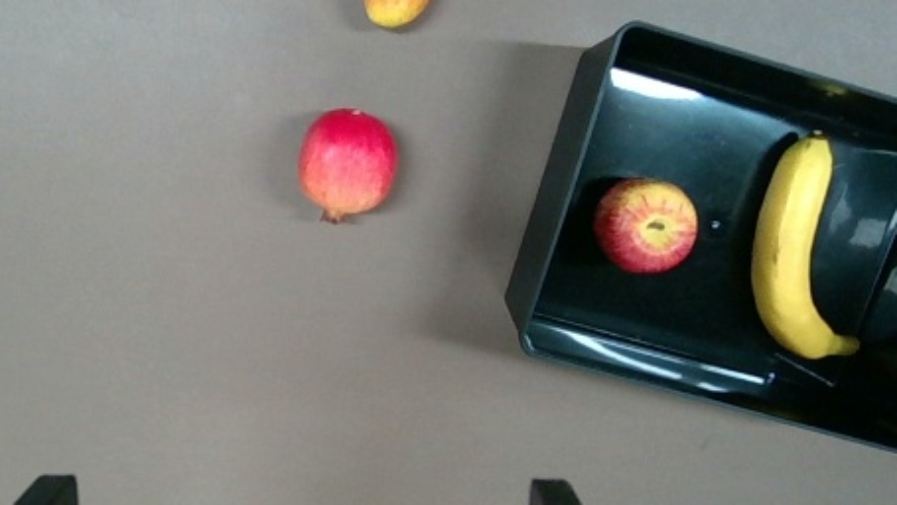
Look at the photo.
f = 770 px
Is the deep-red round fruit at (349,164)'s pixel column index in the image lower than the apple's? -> yes
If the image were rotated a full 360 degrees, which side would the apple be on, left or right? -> right
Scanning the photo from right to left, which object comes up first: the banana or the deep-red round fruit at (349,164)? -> the banana
